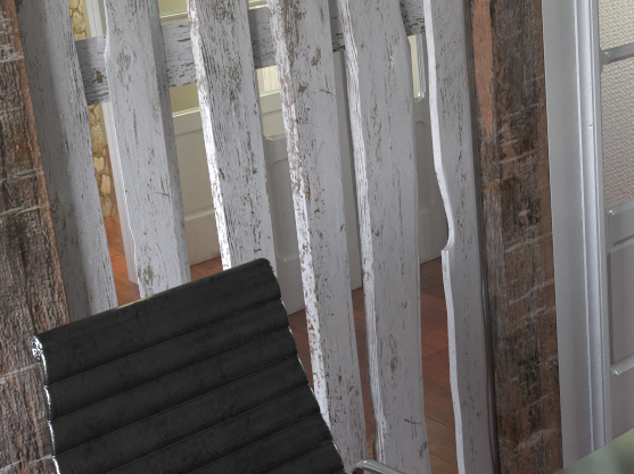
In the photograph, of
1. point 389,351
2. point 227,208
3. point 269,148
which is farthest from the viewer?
point 269,148

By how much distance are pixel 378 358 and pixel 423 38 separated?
7.47 feet

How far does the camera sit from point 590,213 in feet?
8.59

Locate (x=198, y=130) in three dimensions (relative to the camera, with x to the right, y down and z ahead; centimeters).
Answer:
(-56, -50, 468)

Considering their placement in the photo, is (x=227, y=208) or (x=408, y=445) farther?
(x=408, y=445)

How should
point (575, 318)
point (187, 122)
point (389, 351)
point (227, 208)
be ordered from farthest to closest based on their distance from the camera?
point (187, 122) → point (575, 318) → point (389, 351) → point (227, 208)

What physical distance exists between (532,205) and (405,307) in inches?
16.7

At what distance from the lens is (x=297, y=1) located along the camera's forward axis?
2.00 m

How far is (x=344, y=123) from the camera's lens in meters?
4.10

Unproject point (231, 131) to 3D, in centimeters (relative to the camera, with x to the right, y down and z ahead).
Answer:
(-17, -21, 196)

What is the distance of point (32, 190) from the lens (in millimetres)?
1680

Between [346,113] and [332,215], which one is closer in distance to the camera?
[332,215]

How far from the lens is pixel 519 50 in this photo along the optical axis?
2361 mm

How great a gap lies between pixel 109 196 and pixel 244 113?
3906mm

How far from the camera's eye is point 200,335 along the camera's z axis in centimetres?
159

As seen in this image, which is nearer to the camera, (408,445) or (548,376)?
(408,445)

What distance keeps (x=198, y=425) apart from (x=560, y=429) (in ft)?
4.64

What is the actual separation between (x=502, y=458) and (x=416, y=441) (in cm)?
33

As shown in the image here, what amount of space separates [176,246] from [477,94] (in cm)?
86

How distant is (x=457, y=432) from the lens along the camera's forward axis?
101 inches

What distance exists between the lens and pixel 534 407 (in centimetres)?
264

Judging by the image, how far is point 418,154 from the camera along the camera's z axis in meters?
4.41

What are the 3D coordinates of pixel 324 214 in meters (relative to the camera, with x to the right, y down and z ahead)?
(0.02, -0.05, 2.14)
